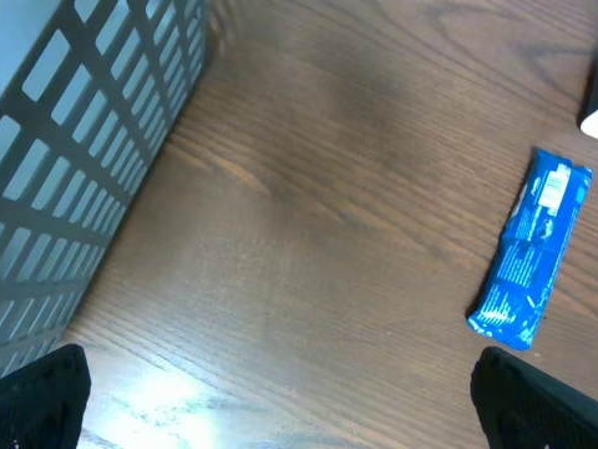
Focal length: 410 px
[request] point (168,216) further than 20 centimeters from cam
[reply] Yes
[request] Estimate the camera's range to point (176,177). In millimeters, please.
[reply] Its depth is about 375 millimeters.
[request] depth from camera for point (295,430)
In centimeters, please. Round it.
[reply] It's about 35 centimeters away.
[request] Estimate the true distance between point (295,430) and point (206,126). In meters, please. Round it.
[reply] About 0.29 meters, straight-line.
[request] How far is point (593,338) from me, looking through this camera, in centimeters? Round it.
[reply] Roughly 40 centimeters from the viewpoint.
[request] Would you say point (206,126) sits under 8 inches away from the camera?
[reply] No
